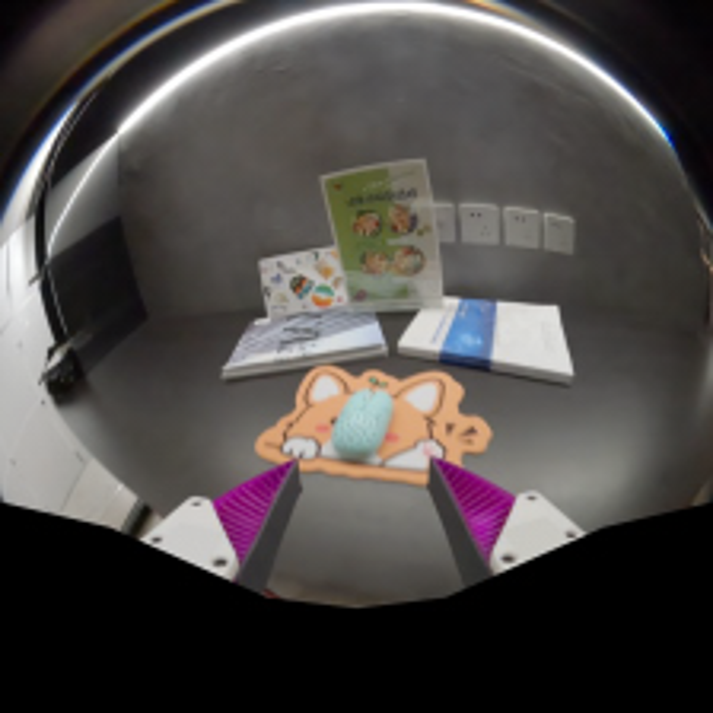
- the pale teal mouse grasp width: 54mm
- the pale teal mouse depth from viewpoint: 298mm
